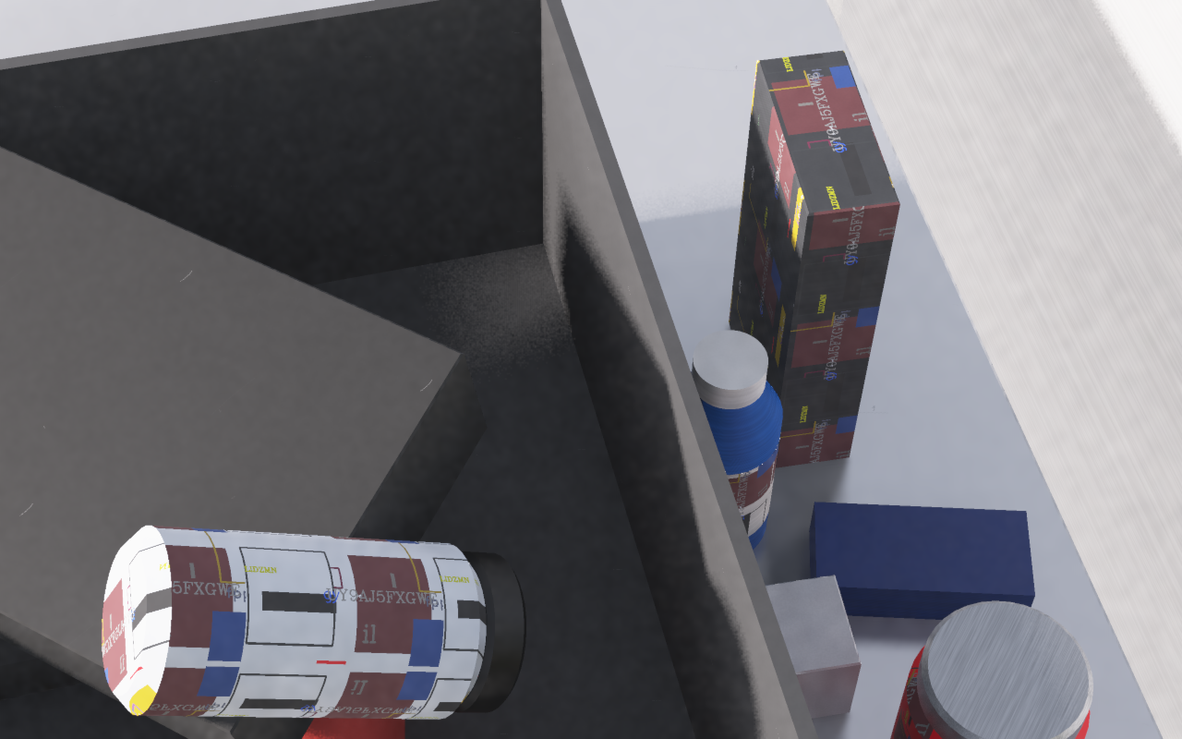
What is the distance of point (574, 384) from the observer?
921 millimetres

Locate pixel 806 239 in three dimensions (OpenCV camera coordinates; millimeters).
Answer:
(84, -50, 772)

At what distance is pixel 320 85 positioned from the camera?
2.807ft

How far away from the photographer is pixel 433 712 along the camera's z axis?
2.207 feet

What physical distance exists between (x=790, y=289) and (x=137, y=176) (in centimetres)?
29.1

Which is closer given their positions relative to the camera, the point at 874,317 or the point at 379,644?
the point at 379,644

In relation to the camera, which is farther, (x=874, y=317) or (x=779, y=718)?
(x=874, y=317)

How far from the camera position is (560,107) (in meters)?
0.85

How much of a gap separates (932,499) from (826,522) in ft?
0.21

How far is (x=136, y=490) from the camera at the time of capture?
0.69 meters

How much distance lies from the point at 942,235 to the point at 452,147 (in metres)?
0.74

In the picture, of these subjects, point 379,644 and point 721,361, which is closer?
point 379,644

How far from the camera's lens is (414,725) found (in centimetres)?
81.5

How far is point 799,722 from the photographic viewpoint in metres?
0.63

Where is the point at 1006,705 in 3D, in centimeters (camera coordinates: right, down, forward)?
(14.2, 11.5, 67.9)

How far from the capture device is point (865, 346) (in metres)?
0.83

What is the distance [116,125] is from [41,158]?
0.04m

